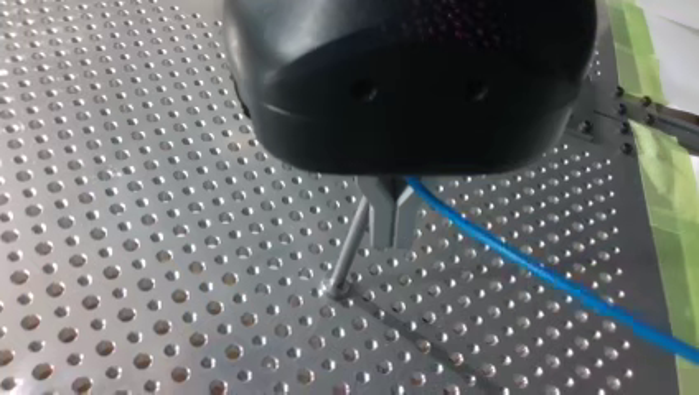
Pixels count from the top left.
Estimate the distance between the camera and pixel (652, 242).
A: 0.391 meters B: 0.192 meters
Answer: A
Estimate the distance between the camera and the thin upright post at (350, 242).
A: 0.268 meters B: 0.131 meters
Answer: A
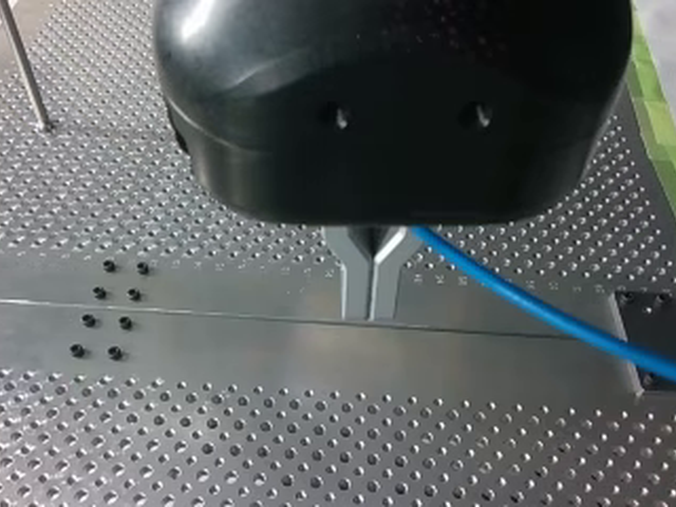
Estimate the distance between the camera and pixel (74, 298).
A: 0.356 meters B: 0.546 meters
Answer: B
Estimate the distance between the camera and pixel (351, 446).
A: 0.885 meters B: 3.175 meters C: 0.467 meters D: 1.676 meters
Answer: C
